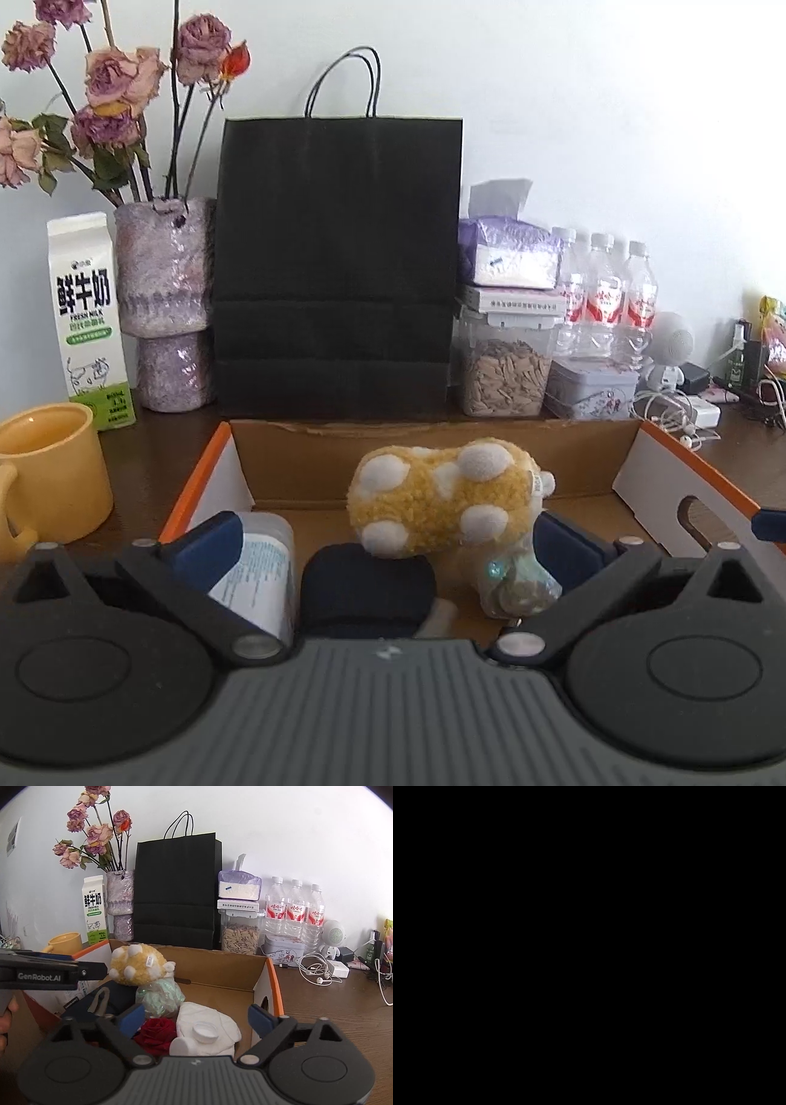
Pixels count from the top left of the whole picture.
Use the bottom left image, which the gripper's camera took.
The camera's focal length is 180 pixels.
1. Could you estimate how far the yellow plush toy @ [139, 965] is from the camera?
22.1 cm
2. Please work out how wide the yellow plush toy @ [139, 965] is.
5.4 cm
